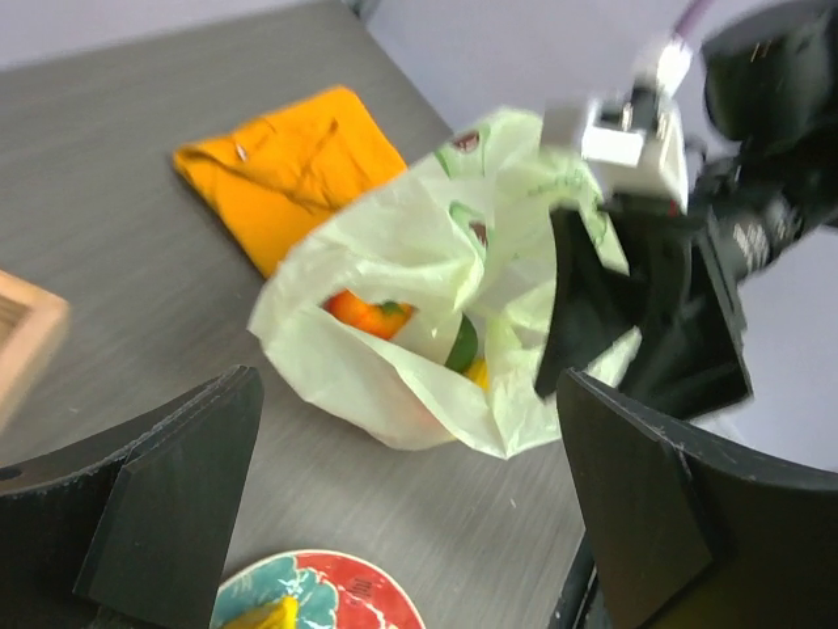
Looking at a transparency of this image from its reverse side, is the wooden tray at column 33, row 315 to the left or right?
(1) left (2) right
2
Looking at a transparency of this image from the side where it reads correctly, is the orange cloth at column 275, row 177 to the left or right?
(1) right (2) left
2
